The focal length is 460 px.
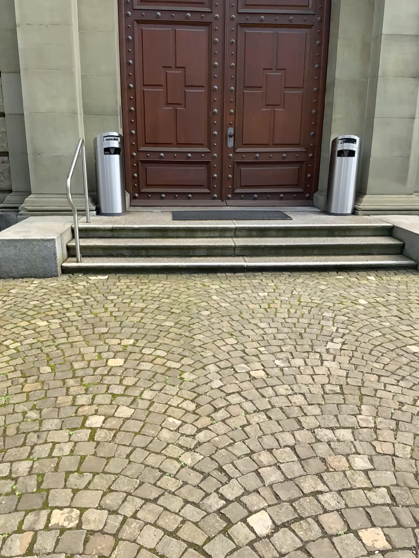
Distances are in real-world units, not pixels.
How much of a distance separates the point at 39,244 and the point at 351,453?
3667mm

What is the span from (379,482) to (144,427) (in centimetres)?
109

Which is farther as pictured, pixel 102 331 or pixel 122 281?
pixel 122 281

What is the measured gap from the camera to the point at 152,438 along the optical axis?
2.18 metres

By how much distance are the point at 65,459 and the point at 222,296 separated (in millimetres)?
2247

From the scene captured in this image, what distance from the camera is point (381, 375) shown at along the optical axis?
2.72m

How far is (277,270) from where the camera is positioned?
4727 millimetres

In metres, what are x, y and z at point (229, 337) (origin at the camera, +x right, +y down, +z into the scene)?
(0.14, 0.46, 3.26)

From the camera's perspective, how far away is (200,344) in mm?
3160

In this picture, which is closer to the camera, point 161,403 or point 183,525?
point 183,525

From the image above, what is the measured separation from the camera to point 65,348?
10.0 feet

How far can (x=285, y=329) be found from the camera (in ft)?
11.1

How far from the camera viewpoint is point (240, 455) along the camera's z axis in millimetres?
2070

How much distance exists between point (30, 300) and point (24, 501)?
2349 millimetres

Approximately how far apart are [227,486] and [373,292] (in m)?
2.67

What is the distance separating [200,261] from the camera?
4.79 m

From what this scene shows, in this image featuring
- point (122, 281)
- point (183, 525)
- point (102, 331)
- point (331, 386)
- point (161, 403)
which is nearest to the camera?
point (183, 525)

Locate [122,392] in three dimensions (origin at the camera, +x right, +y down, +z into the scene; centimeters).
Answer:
(-48, 66, 256)

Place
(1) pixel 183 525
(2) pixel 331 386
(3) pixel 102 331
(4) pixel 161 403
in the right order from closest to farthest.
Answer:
(1) pixel 183 525, (4) pixel 161 403, (2) pixel 331 386, (3) pixel 102 331

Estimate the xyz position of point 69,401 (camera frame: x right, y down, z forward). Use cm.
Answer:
(-74, 69, 247)

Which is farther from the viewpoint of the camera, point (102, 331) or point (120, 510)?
point (102, 331)

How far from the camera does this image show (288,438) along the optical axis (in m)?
2.19

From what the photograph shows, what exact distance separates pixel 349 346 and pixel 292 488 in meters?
1.39
